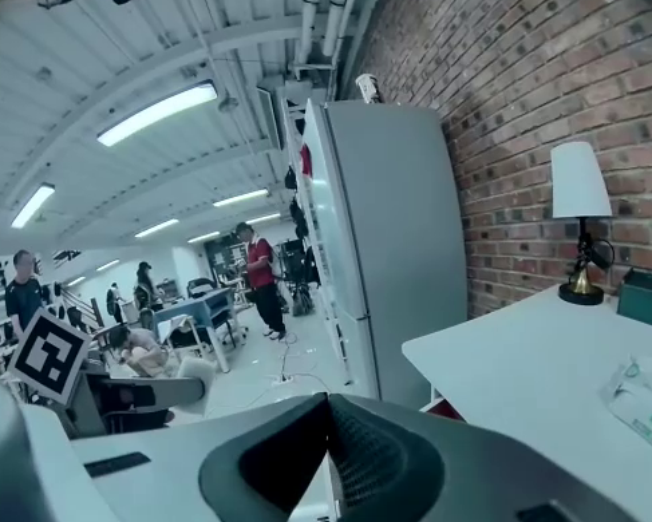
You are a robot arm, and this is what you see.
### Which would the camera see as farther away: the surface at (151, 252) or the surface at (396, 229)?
the surface at (151, 252)

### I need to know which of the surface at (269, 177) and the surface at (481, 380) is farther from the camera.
the surface at (269, 177)

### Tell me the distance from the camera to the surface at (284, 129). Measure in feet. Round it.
9 ft

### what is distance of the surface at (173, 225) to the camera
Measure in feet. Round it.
11 ft

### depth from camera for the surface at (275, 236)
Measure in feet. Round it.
13 ft

